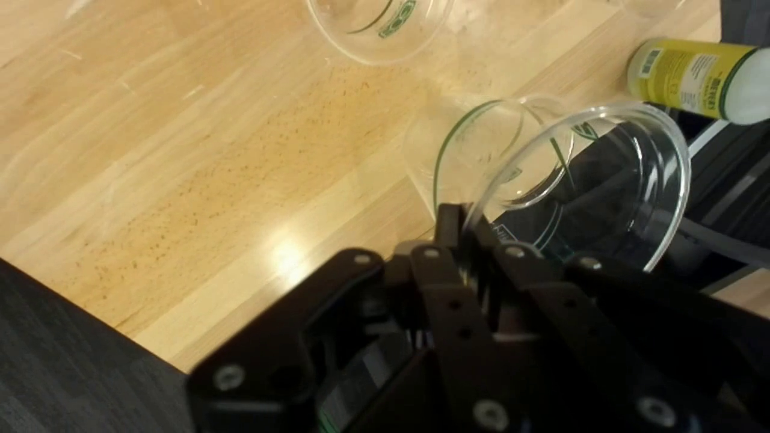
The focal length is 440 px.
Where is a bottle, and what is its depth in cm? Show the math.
Location: (699, 77)
Endpoints: (697, 113), (703, 43)
Size in pixels = √((703 - 697)² + (113 - 43)²) = 70 px
Real size ≈ 7.0 cm
Depth = focal length · real size / size in pixels = 440 · 7.0 / 70 = 44.0 cm
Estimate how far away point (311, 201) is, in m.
0.41
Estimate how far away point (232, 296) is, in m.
0.43
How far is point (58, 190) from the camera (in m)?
0.33
